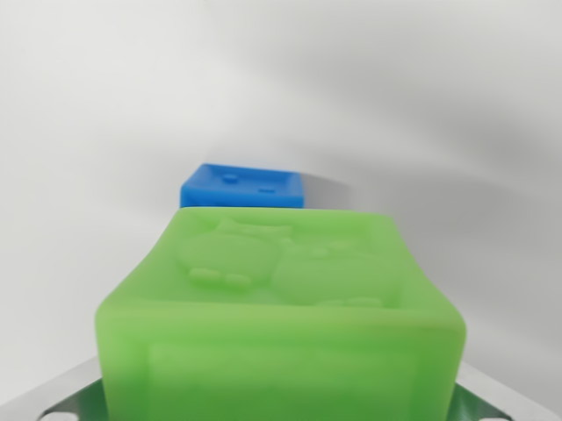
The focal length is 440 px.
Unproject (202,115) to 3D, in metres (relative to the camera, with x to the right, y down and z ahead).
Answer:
(-0.044, -0.050, 0.232)

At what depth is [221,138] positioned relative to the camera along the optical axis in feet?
0.771

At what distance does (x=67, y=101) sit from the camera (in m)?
0.230

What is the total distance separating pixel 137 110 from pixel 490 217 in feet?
0.651

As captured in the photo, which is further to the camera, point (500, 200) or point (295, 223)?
point (500, 200)

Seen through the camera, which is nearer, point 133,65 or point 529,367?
point 133,65

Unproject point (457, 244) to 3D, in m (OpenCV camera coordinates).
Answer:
(0.096, 0.018, 0.252)

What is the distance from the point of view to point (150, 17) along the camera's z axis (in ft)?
0.715

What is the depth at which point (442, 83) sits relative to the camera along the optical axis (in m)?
0.227

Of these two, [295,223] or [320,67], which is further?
[320,67]

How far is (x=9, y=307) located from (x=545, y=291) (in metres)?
0.314

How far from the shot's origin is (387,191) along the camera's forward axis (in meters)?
0.243

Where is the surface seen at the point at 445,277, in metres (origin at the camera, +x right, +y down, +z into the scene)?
(0.091, 0.038, 0.258)

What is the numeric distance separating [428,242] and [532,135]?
3.03 inches

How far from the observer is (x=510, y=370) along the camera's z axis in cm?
27.6

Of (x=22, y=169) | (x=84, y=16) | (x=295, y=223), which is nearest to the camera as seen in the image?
(x=295, y=223)

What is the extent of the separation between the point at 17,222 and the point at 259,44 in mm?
165

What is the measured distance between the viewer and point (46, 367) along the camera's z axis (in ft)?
0.903

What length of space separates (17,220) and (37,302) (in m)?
0.050

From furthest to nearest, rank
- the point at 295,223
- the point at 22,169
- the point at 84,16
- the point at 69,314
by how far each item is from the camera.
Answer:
the point at 69,314 > the point at 22,169 > the point at 84,16 > the point at 295,223

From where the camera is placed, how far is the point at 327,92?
22.8 centimetres

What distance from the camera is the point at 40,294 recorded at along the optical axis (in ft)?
0.856

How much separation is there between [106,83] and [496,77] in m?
0.197
